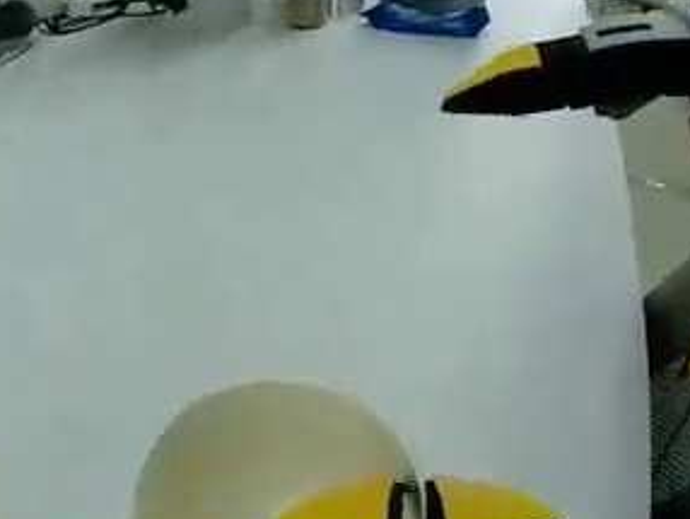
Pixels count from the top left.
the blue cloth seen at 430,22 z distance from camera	65 centimetres
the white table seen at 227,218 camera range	36 centimetres
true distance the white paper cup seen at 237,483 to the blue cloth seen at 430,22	66 centimetres
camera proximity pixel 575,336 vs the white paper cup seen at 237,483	The white paper cup seen at 237,483
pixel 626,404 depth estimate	23 centimetres
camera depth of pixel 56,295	30 centimetres
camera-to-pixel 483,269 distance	31 centimetres
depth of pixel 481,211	36 centimetres
